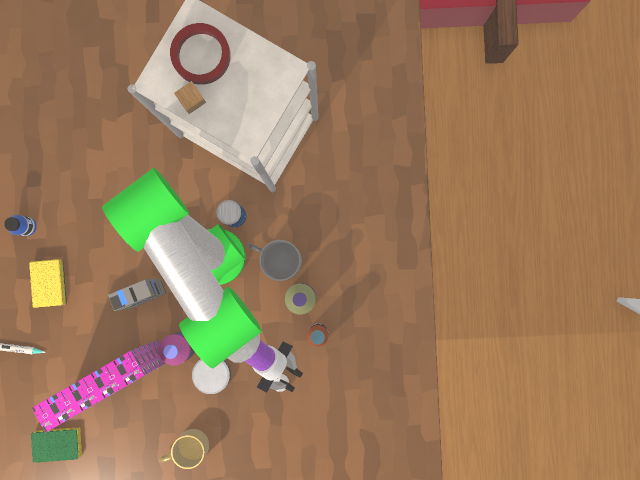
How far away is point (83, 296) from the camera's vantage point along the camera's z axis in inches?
79.79

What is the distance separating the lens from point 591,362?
272.2 cm

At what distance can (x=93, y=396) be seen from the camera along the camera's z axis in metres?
1.734

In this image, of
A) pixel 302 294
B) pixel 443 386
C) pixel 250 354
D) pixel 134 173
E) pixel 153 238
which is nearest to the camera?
pixel 153 238

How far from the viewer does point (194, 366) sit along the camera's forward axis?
198.7 centimetres

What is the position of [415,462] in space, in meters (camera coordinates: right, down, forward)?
(0.217, 0.505, 2.007)

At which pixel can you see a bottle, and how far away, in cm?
(317, 334), 187.8 cm

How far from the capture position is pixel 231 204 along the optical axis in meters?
1.898

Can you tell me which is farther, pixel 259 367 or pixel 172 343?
pixel 172 343

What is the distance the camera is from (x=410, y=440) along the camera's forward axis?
2.009 meters

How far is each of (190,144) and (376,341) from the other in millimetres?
622

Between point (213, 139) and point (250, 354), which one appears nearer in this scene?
point (250, 354)

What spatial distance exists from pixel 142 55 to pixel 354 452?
103.3 cm

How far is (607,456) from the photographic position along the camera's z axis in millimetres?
2711

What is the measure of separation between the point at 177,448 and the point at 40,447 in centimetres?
30.5

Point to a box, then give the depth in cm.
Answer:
(137, 294), 184.7 cm

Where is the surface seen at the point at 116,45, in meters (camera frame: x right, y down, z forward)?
(-0.471, -0.450, 2.048)

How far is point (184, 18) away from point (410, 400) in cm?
99.2

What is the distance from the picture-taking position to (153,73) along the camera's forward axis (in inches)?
60.17
